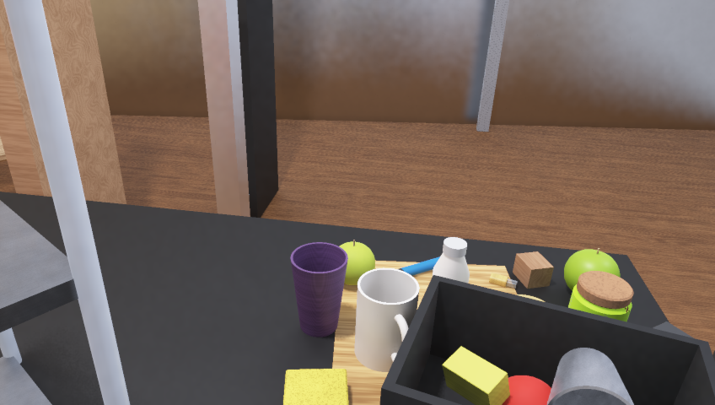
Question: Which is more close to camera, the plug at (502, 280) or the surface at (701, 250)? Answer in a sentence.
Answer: In this photo, of the plug at (502, 280) and the surface at (701, 250), the one closer to the camera is the plug at (502, 280).

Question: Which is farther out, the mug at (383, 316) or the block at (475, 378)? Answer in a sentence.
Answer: Looking at the mug at (383, 316) and the block at (475, 378), the one further back is the mug.

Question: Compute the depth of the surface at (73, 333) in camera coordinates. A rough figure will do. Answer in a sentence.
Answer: From where the picture was taken, the surface at (73, 333) is about 27 inches away.

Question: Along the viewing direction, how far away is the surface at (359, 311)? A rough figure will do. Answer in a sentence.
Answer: The surface at (359, 311) appears at a camera distance of 25 inches.

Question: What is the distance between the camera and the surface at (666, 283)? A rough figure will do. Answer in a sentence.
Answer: The surface at (666, 283) has a depth from the camera of 82 inches.

